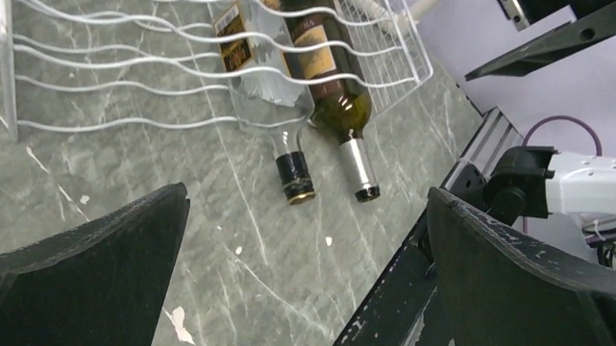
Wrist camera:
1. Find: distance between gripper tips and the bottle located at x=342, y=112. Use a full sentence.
The separation between the fingertips and the bottle located at x=342, y=112 measures 32.7 centimeters.
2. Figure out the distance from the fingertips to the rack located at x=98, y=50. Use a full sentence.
The rack sits 34.1 centimeters from the gripper's fingertips.
